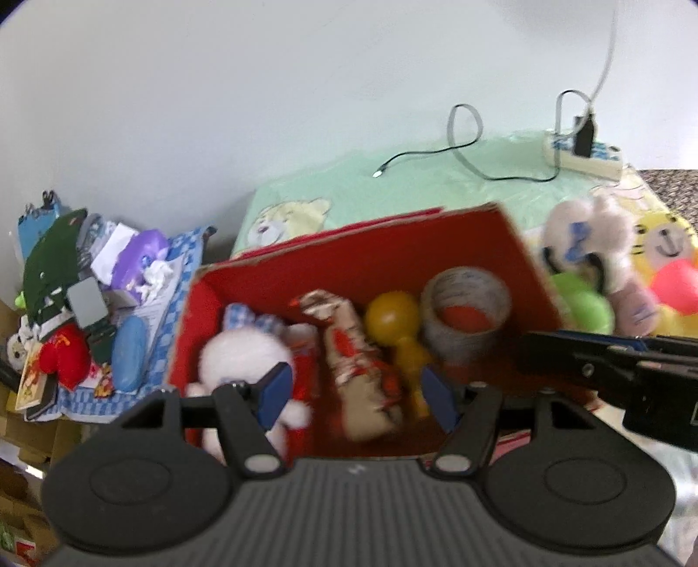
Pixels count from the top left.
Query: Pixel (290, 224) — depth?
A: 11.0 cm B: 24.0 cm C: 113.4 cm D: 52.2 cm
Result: D
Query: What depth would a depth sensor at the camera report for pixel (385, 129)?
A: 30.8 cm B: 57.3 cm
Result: B
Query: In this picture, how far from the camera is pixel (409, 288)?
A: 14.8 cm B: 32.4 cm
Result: B
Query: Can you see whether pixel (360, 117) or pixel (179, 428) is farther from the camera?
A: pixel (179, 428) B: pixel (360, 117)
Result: B
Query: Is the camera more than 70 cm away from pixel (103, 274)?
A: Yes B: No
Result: B
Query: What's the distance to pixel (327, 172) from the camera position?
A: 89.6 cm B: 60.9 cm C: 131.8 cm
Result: B
